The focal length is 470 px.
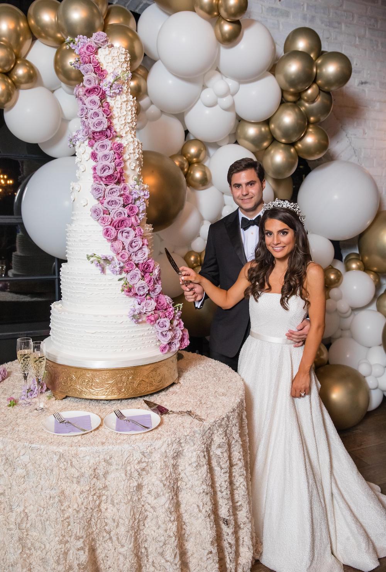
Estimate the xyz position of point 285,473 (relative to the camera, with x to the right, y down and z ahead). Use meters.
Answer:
(0.44, 0.89, 2.23)

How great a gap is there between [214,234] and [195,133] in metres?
0.82

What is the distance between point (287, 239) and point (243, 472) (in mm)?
1139

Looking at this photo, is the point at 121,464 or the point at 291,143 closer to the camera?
the point at 121,464

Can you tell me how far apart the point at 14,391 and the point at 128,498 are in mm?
801

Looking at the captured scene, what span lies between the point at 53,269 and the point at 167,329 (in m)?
1.97

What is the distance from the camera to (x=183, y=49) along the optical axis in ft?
9.48

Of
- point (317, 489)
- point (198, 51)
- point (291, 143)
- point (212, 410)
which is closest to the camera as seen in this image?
point (212, 410)

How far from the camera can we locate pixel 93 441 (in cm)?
159

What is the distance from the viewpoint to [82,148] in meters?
1.96

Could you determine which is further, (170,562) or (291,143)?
(291,143)

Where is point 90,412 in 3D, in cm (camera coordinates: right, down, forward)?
(-40, 49, 181)

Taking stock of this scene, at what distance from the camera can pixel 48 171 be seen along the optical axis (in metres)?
2.93

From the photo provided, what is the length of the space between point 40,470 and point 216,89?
262 cm

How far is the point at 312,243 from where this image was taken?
3637mm

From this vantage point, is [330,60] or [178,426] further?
[330,60]

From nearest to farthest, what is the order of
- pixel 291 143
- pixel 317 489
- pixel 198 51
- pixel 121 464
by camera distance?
1. pixel 121 464
2. pixel 317 489
3. pixel 198 51
4. pixel 291 143

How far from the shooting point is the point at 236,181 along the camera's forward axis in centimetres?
281

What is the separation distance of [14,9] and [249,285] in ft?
6.99

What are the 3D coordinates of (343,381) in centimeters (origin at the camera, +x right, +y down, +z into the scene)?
(115, 73, 360)

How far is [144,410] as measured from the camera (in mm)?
1834

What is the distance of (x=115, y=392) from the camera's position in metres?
1.89

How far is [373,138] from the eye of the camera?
4496mm
